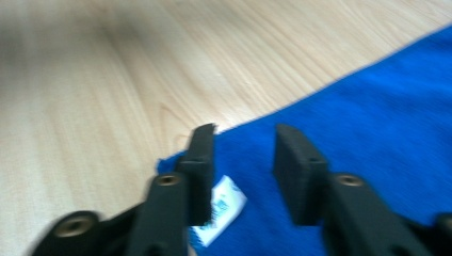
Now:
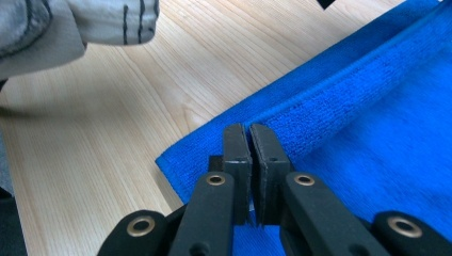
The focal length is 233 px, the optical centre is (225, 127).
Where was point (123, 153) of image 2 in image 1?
[90, 154]
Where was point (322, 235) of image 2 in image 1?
on the gripper
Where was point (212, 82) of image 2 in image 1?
[197, 81]
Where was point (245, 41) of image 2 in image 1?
[240, 36]
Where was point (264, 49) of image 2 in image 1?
[260, 47]
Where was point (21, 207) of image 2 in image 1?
out of view
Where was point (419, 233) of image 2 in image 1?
on the gripper
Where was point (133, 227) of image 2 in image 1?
on the gripper
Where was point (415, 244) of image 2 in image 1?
on the gripper
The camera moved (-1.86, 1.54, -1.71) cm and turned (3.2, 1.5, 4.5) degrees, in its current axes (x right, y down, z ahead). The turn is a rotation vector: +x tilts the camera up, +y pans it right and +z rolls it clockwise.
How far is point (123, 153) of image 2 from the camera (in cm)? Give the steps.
Same point in image 1: (90, 154)
Lens distortion: small
Without the rotation = (90, 154) rotated by (-3.2, -1.5, -4.5) degrees = (84, 179)
Parallax in x = 84 - 123 = -39 px
Pixels from centre = 84 - 225 = -141 px
Depth = (focal length * move right - pixels from centre * move ahead) / parallax = (233 * (-1.86) - (-141) * (-1.71)) / (-39) = (-433.38 - 241.11) / (-39) = -674.49 / (-39) = 17.3 cm
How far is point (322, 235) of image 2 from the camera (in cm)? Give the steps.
Same point in image 1: it moves with the camera, so can't triangulate
Estimated depth ≈ 4.9 cm
